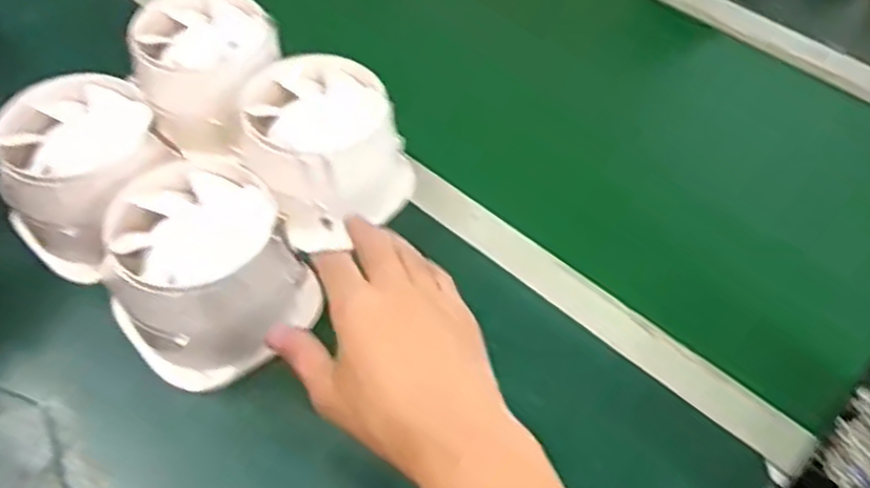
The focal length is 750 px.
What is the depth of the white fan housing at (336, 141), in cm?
62.7
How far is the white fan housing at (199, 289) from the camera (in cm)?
54.4
